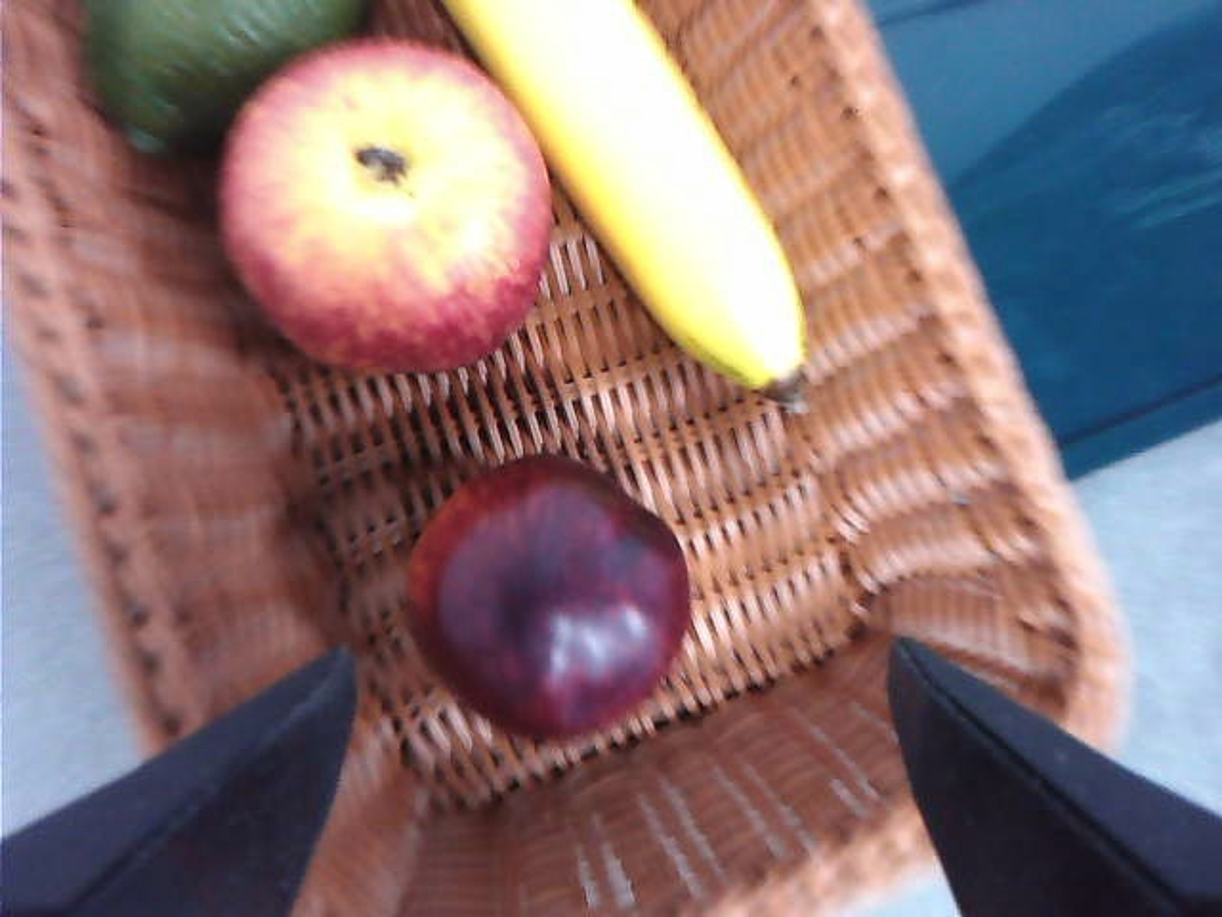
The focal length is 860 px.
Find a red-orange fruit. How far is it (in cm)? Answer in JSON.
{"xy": [384, 203], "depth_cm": 17.1}
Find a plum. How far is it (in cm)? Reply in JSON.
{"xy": [548, 595], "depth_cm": 17.1}
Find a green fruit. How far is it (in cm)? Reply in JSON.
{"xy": [201, 54], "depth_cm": 19.3}
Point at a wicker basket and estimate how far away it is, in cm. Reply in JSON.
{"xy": [898, 535], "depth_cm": 22.7}
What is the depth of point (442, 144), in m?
0.175
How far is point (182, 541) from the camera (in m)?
0.178
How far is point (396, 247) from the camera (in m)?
0.173
